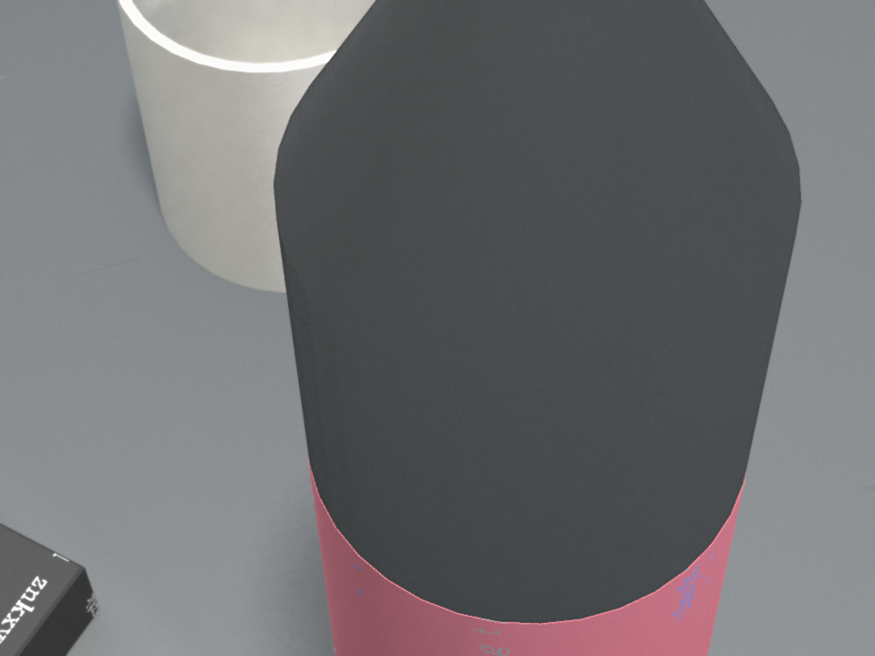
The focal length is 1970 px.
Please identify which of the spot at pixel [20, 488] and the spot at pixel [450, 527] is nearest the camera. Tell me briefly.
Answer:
The spot at pixel [450, 527], I think.
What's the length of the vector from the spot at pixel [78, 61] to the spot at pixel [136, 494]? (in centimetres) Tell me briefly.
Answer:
Straight line: 17 centimeters.
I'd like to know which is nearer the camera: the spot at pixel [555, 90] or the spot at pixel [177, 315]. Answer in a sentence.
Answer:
The spot at pixel [555, 90] is closer.
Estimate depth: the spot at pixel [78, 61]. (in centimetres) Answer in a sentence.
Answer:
It's roughly 66 centimeters from the lens.
